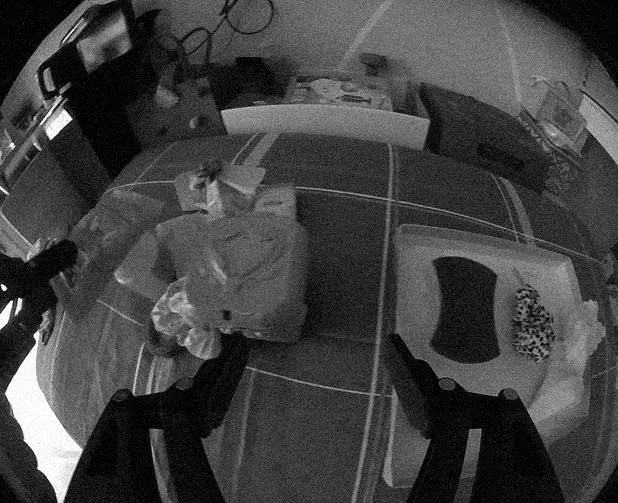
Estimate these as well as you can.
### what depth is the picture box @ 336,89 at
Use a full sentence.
Measured from the camera, the picture box @ 336,89 is 40.4 centimeters away.

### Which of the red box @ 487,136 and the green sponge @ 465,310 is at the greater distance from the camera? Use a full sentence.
In terms of distance to the camera, between the red box @ 487,136 and the green sponge @ 465,310 the larger belongs to the red box.

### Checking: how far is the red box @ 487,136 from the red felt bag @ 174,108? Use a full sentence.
Going straight from the red box @ 487,136 to the red felt bag @ 174,108 covers 69.5 centimeters.

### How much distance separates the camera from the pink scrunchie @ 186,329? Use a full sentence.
Seen from the camera, the pink scrunchie @ 186,329 lies at a depth of 18.4 centimeters.

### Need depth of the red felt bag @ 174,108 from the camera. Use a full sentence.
Along the camera's viewing axis, the red felt bag @ 174,108 is 37.9 centimeters out.

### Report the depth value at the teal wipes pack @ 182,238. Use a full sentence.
From the viewpoint of this photo, the teal wipes pack @ 182,238 is 22.1 centimeters away.

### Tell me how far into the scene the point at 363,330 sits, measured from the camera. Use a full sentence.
In camera coordinates, the point at 363,330 has a depth of 20.4 centimeters.

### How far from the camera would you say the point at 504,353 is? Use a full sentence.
The distance from the camera to the point at 504,353 comes out to 17.5 centimeters.

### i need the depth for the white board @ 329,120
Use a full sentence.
Measured from the camera, the white board @ 329,120 is 36.9 centimeters away.

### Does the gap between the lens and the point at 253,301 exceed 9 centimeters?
Yes.

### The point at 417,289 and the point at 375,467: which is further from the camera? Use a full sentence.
Of the point at 417,289 and the point at 375,467, the more distant from the viewpoint is the point at 417,289.

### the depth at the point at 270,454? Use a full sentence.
In camera coordinates, the point at 270,454 has a depth of 15.4 centimeters.

